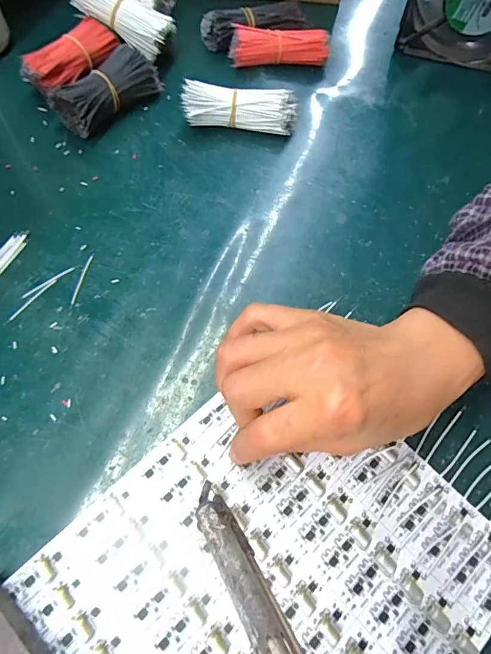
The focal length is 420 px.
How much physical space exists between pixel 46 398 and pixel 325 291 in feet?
0.672

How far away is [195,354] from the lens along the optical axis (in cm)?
28.6

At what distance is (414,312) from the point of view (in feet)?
0.785

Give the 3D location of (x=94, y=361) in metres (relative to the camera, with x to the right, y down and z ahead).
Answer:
(-0.102, 0.024, 0.281)

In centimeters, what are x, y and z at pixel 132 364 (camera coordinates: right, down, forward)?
(-7.6, 2.6, 28.1)

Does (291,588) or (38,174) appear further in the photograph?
(38,174)

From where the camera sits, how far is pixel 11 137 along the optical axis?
0.366 metres

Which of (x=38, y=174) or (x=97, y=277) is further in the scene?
(x=38, y=174)

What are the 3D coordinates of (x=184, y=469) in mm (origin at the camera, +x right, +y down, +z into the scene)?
(-37, 86, 252)

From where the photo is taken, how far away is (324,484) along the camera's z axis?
0.251m

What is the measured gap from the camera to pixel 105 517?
0.241 m

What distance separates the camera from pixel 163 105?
387 mm

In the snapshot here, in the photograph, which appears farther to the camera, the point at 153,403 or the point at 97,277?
the point at 97,277

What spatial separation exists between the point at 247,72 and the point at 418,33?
16.9 centimetres

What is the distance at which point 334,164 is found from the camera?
0.360 metres

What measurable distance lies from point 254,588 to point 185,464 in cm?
10.0

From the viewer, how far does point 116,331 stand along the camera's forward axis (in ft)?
0.956

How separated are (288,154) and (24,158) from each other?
8.88 inches

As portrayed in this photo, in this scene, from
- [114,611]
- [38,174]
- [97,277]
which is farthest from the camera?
[38,174]

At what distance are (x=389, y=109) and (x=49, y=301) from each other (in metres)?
0.342

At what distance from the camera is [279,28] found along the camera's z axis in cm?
40.1

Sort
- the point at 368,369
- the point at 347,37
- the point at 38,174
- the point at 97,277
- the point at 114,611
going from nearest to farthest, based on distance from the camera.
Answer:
the point at 368,369 → the point at 114,611 → the point at 97,277 → the point at 38,174 → the point at 347,37

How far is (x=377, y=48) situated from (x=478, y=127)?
0.444ft
